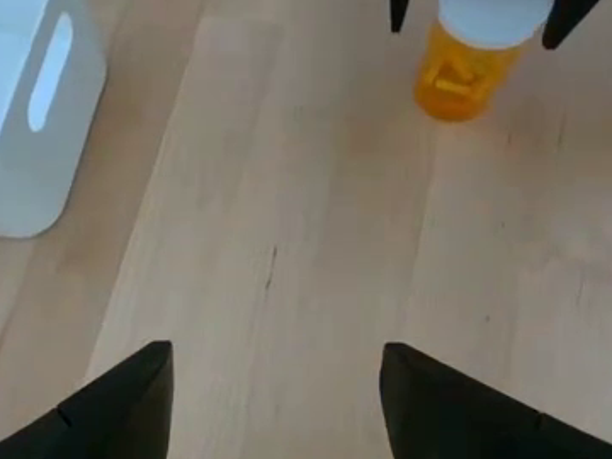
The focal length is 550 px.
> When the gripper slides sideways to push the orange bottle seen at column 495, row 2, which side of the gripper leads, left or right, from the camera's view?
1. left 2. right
2
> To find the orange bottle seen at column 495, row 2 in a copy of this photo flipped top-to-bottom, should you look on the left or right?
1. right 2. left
1
